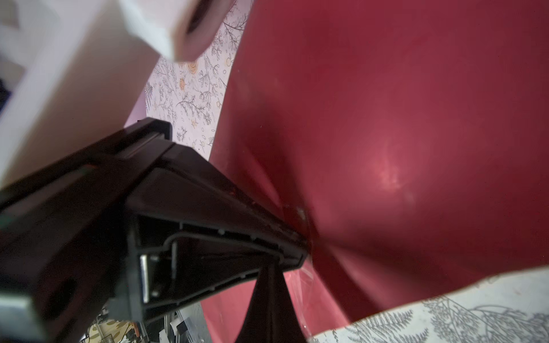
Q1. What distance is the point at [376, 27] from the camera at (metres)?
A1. 0.060 metres

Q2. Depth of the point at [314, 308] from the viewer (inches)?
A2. 4.0 inches

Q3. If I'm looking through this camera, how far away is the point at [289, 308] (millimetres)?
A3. 67 millimetres

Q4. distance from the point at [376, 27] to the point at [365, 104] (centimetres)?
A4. 2.2 centimetres

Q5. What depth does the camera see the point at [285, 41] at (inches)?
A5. 3.2 inches

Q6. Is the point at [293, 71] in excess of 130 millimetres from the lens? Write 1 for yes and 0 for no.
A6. 0

